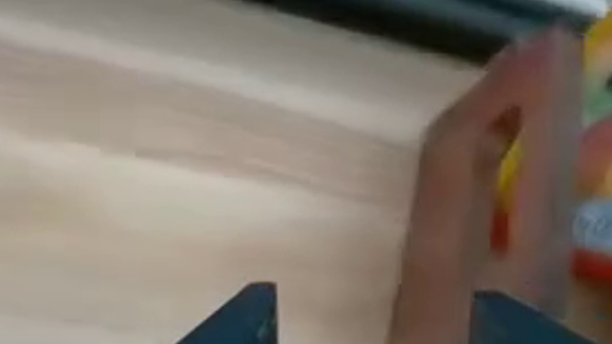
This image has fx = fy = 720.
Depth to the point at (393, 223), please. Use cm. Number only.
19.8
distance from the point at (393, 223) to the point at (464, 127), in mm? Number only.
33
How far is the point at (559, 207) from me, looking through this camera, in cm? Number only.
14.9
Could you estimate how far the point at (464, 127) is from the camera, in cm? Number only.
18.8
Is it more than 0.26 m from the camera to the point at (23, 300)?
No.
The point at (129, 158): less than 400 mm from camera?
Yes.
